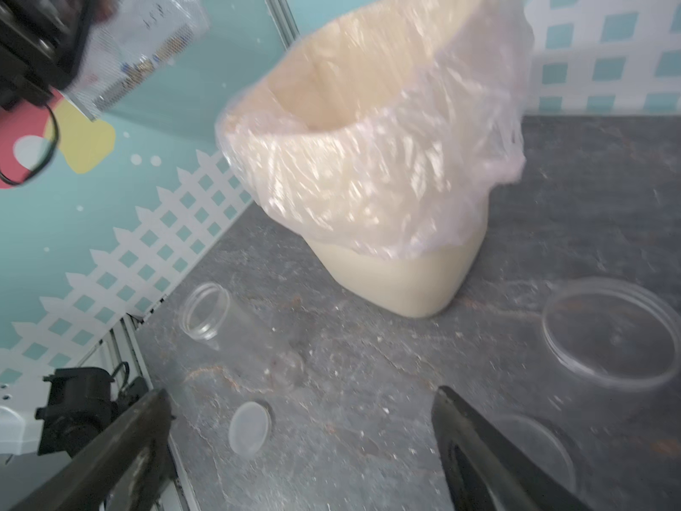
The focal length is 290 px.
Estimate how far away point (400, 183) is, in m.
0.156
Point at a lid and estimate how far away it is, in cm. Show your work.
Pixel: (250, 423)
Endpoints: (231, 419), (266, 439)
Span in the image = √((266 - 231)² + (439 - 419)²) = 40 px
Real span ≈ 5.3 cm
Distance from the camera = focal length × real span / span in the image = 290 × 5.3 / 40 = 38.4 cm
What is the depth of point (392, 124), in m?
0.152
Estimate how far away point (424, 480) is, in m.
0.263
